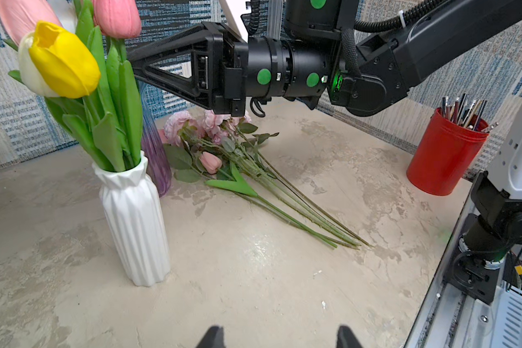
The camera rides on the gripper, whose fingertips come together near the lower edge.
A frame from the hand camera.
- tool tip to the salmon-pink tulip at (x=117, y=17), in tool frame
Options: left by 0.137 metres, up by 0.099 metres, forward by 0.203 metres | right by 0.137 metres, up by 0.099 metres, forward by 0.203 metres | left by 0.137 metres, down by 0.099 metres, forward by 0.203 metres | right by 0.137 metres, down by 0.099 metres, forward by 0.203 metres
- left by 0.137 metres, up by 0.099 metres, forward by 0.203 metres
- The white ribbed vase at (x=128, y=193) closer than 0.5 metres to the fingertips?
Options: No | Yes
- Yes
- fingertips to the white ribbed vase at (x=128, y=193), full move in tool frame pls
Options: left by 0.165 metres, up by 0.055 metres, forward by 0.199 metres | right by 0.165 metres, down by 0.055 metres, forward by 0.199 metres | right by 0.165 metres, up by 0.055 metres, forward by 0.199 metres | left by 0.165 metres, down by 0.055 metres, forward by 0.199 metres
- left by 0.165 metres, down by 0.055 metres, forward by 0.199 metres
